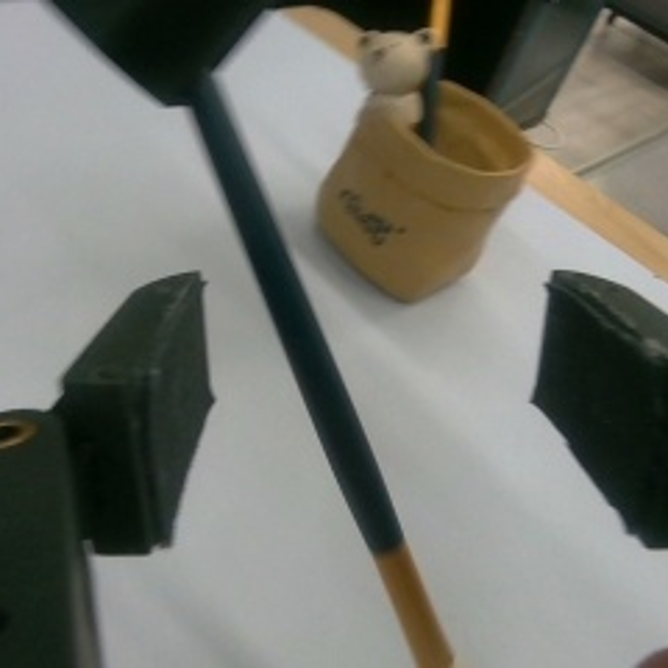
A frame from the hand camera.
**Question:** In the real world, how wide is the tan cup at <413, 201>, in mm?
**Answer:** 71 millimetres.

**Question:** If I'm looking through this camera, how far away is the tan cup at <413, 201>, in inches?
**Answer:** 9.9 inches.

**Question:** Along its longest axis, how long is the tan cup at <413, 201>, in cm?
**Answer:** 10.0 centimetres.

